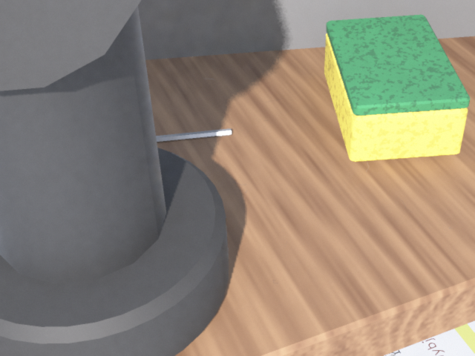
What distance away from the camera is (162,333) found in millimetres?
267

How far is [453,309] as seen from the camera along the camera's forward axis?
31.3 cm

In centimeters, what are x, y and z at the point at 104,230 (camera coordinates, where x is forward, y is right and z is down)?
(25.7, -4.7, 1.8)

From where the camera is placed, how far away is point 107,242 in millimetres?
261

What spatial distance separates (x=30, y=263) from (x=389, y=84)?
0.19 m

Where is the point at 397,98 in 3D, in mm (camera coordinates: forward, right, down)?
(351, 76, -38)

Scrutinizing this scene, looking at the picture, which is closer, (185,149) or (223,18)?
(185,149)

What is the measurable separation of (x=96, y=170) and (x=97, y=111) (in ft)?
0.07

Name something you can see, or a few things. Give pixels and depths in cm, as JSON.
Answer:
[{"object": "sponge", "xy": [393, 88], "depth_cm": 35.7}]

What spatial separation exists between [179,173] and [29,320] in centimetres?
9.1

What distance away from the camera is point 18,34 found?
0.616ft

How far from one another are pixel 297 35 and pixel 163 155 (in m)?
0.17

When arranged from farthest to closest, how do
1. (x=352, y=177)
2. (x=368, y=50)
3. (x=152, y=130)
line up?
1. (x=368, y=50)
2. (x=352, y=177)
3. (x=152, y=130)

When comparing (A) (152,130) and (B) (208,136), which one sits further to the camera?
(B) (208,136)

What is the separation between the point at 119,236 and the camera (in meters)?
0.26

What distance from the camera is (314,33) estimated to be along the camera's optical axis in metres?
0.45

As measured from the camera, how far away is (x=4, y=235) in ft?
0.86

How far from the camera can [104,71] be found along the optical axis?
0.22m
